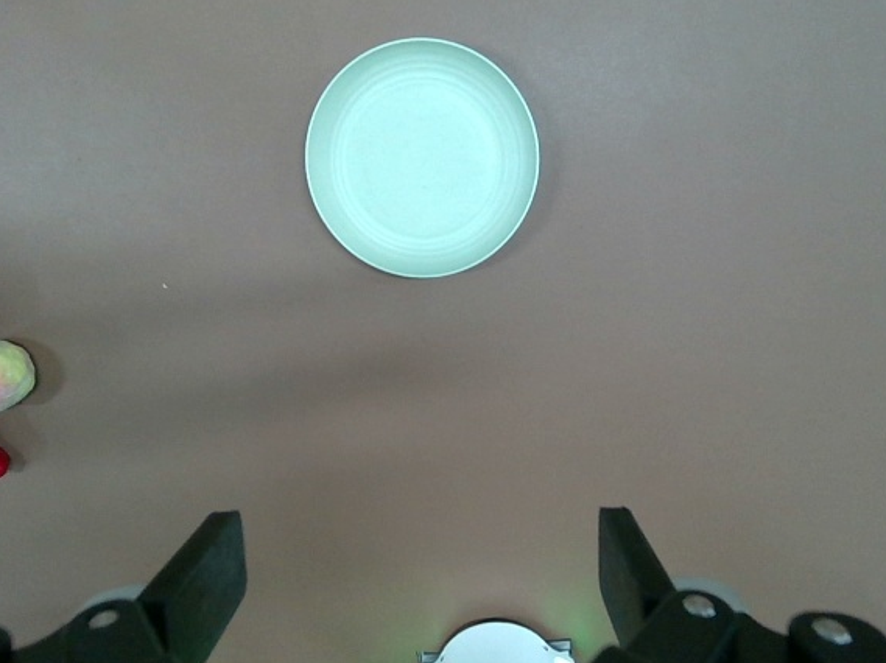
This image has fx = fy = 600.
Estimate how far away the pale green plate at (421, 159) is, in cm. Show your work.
Physical size: about 23.0 cm
Edges: (338, 242), (506, 74)
Apparent size = sqrt((506 - 338)^2 + (242 - 74)^2) = 238 px
Depth = focal length * physical size / apparent size = 600 * 23.0 / 238 = 58.0 cm
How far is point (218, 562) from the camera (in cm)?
13.4
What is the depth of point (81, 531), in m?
0.70
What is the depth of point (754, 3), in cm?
56.4
